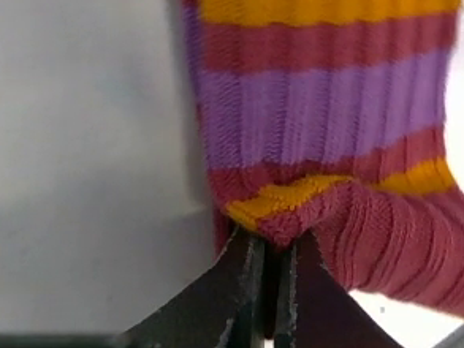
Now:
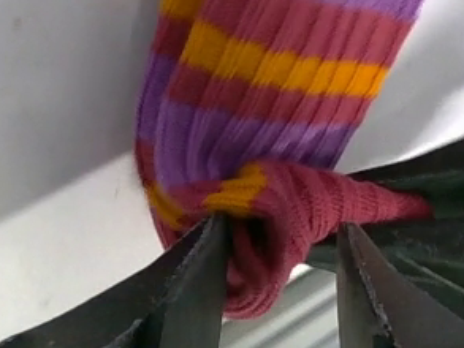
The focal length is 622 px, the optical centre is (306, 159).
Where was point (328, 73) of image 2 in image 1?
moved
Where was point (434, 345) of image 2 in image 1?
on the gripper
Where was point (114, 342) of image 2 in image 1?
on the gripper
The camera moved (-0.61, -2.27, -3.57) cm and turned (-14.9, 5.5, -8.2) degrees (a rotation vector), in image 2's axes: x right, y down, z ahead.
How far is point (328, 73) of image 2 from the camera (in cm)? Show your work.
In image 1: it moved, so can't triangulate
Depth by eye: about 17.4 cm
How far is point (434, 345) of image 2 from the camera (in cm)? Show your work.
In image 1: it moves with the camera, so can't triangulate
Depth by eye: about 7.6 cm
